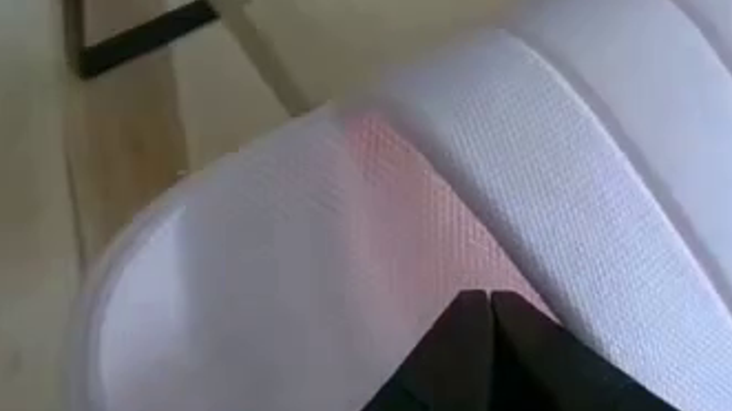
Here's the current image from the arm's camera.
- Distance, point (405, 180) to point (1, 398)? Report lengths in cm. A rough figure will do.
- 20 cm.
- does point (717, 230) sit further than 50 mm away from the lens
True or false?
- True.
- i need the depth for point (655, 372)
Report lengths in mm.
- 107 mm.
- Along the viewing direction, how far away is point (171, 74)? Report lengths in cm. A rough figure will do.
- 30 cm.
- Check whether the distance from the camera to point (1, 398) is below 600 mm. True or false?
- True.
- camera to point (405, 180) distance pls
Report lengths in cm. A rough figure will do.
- 12 cm.
